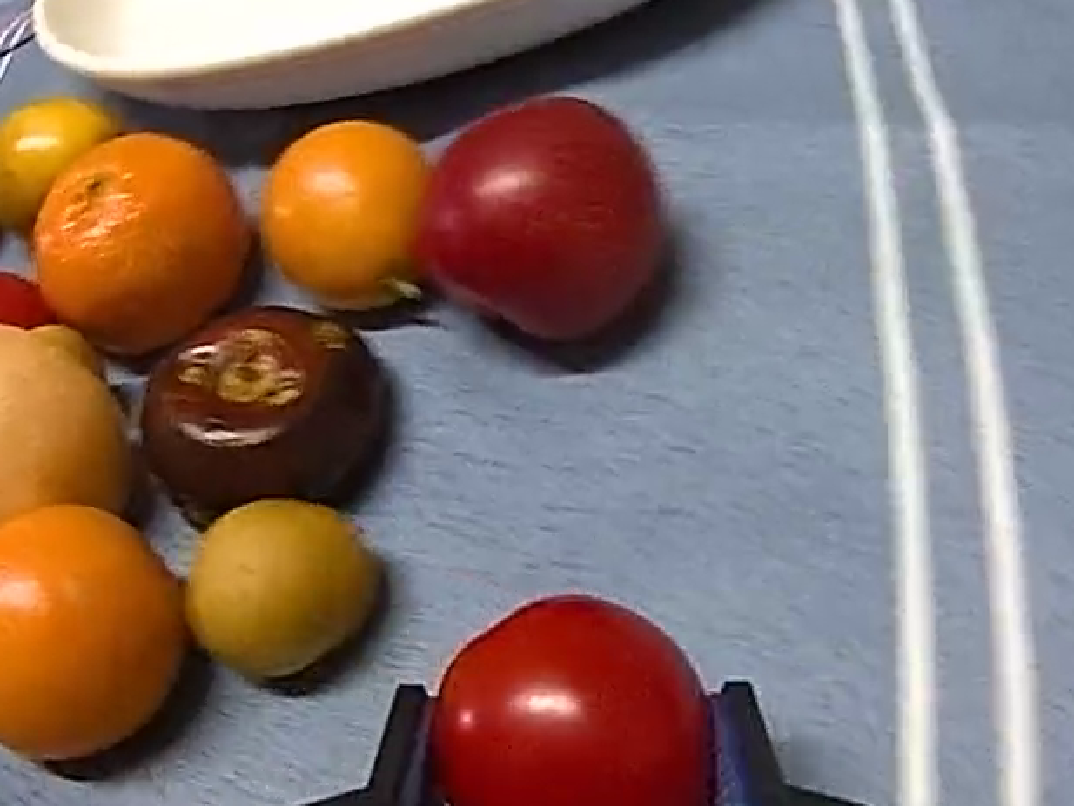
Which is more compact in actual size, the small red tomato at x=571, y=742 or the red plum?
the small red tomato
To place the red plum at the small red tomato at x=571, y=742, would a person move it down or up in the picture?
down
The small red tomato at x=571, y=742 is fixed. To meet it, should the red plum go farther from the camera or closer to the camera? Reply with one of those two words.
closer
